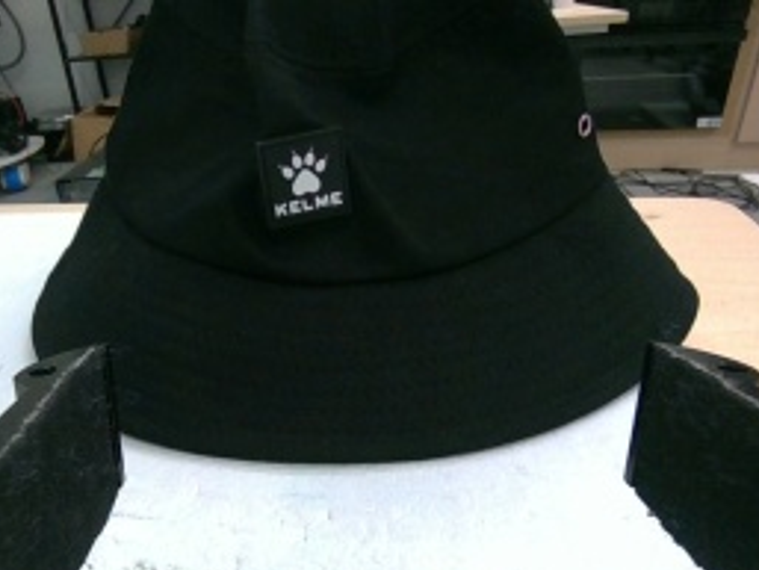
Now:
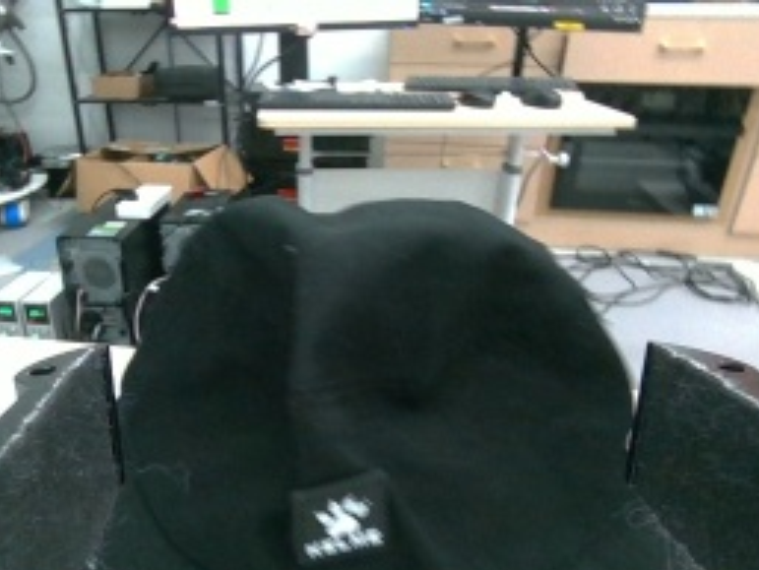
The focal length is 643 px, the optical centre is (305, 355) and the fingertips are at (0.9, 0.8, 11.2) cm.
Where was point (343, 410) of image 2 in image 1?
[299, 81]
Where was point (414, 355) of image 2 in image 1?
[366, 45]
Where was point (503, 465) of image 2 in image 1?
[460, 147]
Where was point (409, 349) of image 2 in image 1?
[360, 38]
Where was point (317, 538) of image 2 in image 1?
[285, 200]
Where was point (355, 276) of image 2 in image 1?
out of view
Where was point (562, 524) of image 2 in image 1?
[522, 200]
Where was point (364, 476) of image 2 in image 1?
[323, 132]
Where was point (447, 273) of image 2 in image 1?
out of view
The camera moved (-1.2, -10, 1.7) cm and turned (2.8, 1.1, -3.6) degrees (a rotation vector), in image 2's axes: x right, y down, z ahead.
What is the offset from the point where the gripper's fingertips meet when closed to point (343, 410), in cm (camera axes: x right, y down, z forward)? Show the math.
In image 1: (299, 81)
Lens distortion: small
Corrected for the turn = (299, 81) rotated by (-2.8, -1.1, 3.6) degrees = (303, 117)
Disparity in y = 117 − 410 = -293 px
Pixels from centre = 117 − 355 = -238 px
Depth = (focal length × move down − pixels from centre × move ahead) ÷ disparity = (643 × (-10) − (-238) × 1.7) ÷ (-293) = (-6430 − (-404.6)) ÷ (-293) = -6025.4 ÷ (-293) = 20.6 cm
Right of the camera = (x − centre x) × depth ÷ focal length = (343 − 305) × 20.6 ÷ 643 = 1.2 cm
Down from the camera = (y − centre y) × depth ÷ focal length = (410 − 355) × 20.6 ÷ 643 = 1.8 cm
Offset = (right, down, depth) − fingertips = (1.2, 1.8, 20.6) − (0.9, 0.8, 11.2) = (0.3, 1.0, 9.4) cm
Would the fingertips close on that exact spot? no
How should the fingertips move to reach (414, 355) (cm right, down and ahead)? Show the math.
In image 1: (366, 45)
Lens distortion: small
Corrected for the turn = (366, 45) rotated by (-2.8, -1.1, 3.6) degrees = (370, 87)
Disparity in y = 87 − 355 = -268 px
Pixels from centre = 87 − 355 = -268 px
Depth = (focal length × move down − pixels from centre × move ahead) ÷ disparity = (643 × (-10) − (-268) × 1.7) ÷ (-268) = (-6430 − (-455.6)) ÷ (-268) = -5974.4 ÷ (-268) = 22.3 cm
Right of the camera = (x − centre x) × depth ÷ focal length = (414 − 305) × 22.3 ÷ 643 = 3.8 cm
Down from the camera = (y − centre y) × depth ÷ focal length = (355 − 355) × 22.3 ÷ 643 = 0.0 cm
Offset = (right, down, depth) − fingertips = (3.8, 0.0, 22.3) − (0.9, 0.8, 11.2) = (2.9, -0.8, 11.1) cm
Would the fingertips close on that exact spot? no
